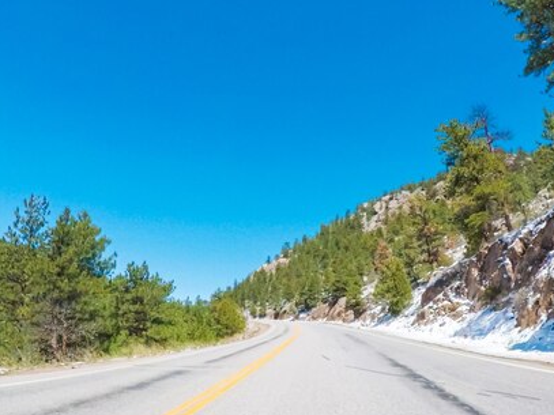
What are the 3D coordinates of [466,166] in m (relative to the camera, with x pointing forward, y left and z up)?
(32.44, -13.22, 2.85)

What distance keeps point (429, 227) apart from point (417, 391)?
4929cm

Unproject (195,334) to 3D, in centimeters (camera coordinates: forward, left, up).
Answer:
(3793, 606, -963)

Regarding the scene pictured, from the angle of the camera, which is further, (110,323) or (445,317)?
(445,317)

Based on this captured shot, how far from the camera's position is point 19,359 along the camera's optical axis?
17.1 metres

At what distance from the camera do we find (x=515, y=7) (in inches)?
869

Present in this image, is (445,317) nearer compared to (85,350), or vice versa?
(85,350)

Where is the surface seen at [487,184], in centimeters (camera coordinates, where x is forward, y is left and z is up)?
(3148, -1437, 157)

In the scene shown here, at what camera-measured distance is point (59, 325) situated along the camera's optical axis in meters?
24.2

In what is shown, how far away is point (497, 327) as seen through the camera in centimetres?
2439

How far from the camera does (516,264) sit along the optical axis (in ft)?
89.4

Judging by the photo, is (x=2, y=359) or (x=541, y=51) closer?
(x=2, y=359)

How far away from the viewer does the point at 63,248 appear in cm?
2758

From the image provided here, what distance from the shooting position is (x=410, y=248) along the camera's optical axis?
61.4 m

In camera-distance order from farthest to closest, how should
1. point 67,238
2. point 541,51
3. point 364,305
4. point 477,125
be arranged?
point 364,305, point 477,125, point 67,238, point 541,51

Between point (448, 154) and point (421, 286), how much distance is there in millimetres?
29843

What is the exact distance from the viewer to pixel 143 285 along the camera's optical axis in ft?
108

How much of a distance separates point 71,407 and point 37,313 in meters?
19.4

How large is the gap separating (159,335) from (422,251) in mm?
37163

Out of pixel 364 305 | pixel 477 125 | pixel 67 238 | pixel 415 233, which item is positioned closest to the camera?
pixel 67 238

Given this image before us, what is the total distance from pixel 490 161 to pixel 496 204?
3.07 metres

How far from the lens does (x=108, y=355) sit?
21878mm

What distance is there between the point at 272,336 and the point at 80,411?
32.6 m
